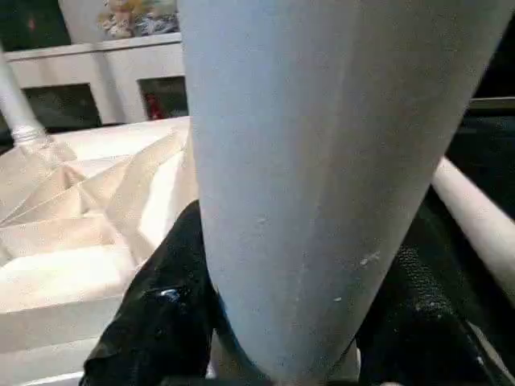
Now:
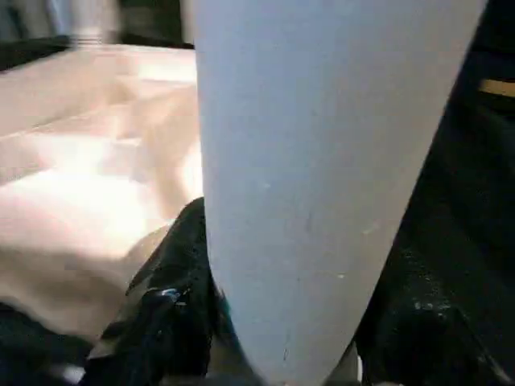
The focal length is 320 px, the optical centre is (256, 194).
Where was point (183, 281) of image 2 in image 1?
on the gripper
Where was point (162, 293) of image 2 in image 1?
on the gripper
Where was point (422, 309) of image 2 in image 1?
on the gripper
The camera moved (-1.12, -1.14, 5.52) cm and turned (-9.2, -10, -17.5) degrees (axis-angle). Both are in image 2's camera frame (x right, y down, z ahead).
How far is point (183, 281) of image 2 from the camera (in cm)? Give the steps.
Match in image 1: it moves with the camera, so can't triangulate
Depth ~ 6.5 cm
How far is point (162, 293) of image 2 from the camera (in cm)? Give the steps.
Match in image 1: it moves with the camera, so can't triangulate
Depth ~ 6.2 cm
